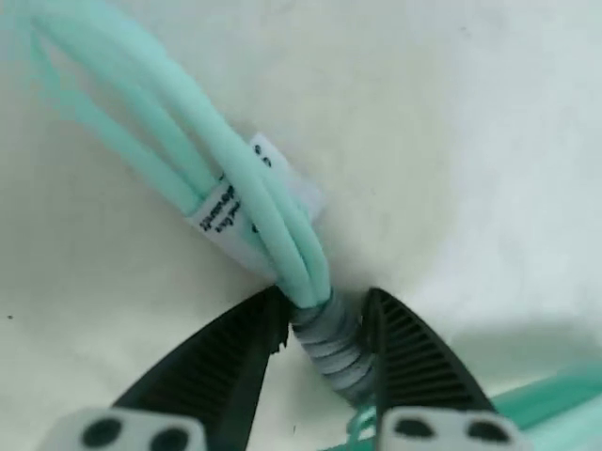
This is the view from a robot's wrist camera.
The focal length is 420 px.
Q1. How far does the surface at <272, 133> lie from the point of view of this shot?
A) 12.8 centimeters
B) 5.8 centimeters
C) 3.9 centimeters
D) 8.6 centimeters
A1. A

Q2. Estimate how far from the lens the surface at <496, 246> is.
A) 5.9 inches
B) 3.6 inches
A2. A

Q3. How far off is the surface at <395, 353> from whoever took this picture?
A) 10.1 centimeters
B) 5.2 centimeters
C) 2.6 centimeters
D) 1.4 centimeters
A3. A

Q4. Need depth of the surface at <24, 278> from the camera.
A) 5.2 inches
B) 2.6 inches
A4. A

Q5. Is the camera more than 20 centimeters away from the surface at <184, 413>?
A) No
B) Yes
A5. A

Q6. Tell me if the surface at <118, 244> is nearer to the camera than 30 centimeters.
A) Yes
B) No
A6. A

